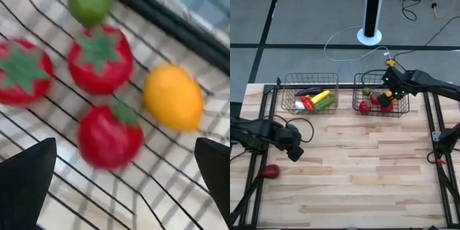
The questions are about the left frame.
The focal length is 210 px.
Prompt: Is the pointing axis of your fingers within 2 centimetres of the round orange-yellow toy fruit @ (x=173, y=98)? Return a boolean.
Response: false

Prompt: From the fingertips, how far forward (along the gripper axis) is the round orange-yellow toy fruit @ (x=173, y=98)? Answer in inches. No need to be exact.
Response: 4 inches

